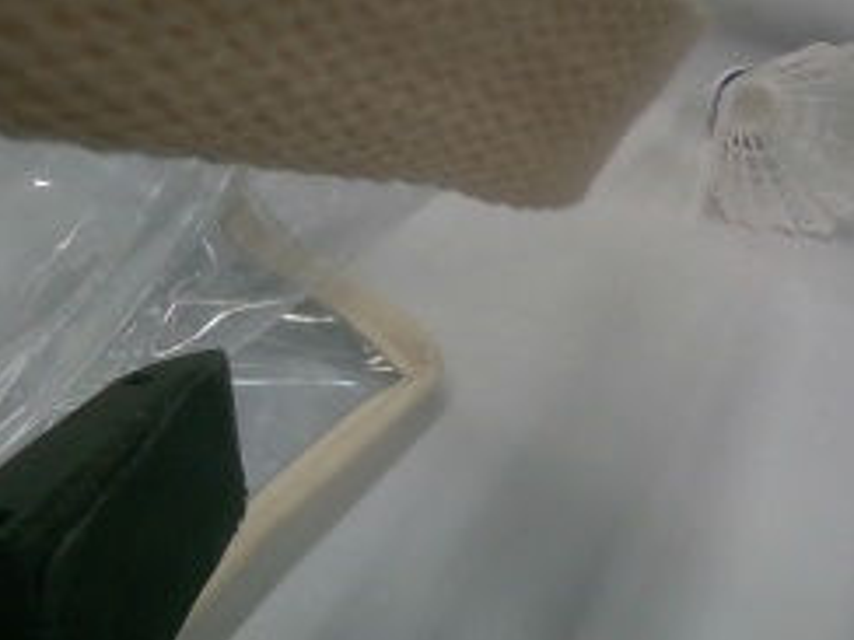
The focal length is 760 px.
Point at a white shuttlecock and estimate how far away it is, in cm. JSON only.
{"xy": [806, 110], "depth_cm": 27.3}
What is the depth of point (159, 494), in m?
0.071
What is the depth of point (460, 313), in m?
0.201
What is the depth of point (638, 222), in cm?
24.8
